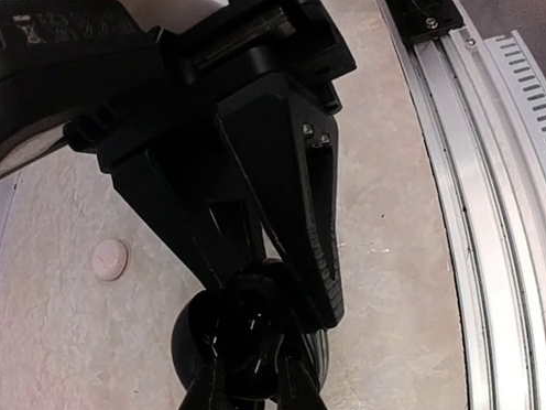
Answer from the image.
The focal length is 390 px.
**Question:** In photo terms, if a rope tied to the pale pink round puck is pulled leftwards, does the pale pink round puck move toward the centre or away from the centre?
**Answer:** away from the centre

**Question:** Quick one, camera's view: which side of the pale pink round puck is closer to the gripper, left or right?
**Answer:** right

